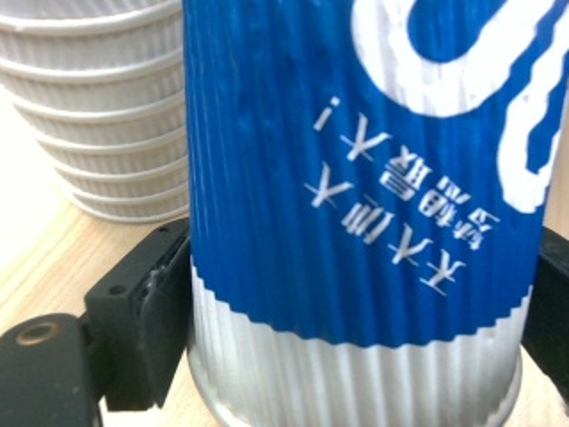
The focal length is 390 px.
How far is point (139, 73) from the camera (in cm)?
11.1
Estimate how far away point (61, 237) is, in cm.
16.0
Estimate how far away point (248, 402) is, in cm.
6.3
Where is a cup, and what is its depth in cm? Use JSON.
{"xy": [376, 105], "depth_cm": 4.3}
